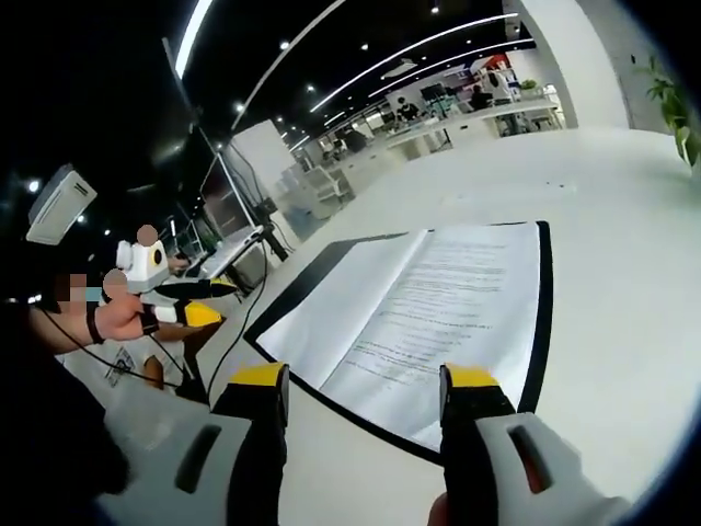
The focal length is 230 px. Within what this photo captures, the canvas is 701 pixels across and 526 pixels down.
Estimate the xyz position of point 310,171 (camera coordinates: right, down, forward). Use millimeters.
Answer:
(-736, -1463, 3242)

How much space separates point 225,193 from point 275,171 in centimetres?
406.6

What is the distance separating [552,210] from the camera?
0.256 m

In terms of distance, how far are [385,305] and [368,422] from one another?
0.477 feet

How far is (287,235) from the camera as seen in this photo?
206.1 centimetres

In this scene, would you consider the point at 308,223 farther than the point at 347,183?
Yes

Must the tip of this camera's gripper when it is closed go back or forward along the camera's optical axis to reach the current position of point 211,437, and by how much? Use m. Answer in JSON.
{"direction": "back", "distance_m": 0.081}

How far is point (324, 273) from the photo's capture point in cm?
47.0

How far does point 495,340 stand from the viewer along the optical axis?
167mm

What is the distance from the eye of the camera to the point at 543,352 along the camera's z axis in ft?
0.453

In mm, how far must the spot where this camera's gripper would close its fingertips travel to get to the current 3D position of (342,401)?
99

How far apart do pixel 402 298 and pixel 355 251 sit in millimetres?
221

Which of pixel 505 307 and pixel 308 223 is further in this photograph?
pixel 308 223

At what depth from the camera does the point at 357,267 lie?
1.361ft

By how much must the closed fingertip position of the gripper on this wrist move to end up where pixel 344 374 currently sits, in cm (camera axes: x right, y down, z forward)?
(-1.9, 4.9, 9.9)

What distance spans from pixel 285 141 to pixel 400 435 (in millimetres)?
5244

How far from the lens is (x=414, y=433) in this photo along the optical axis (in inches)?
5.35

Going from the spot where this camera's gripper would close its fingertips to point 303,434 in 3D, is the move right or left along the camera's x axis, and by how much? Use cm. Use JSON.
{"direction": "left", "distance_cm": 6.1}

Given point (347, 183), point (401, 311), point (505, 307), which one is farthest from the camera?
point (347, 183)

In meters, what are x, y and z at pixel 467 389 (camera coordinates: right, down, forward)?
(0.043, 0.048, 0.076)

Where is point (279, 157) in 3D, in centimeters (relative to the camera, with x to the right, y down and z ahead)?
(-161.8, -226.2, 414.6)

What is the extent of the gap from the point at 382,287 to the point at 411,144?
3.043 m

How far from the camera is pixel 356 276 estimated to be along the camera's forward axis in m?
0.390

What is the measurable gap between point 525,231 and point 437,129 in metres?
2.314

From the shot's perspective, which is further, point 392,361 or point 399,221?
point 399,221

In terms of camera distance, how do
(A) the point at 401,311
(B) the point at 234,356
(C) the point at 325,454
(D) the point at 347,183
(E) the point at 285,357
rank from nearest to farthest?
(C) the point at 325,454
(A) the point at 401,311
(E) the point at 285,357
(B) the point at 234,356
(D) the point at 347,183

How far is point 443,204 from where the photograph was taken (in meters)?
0.460
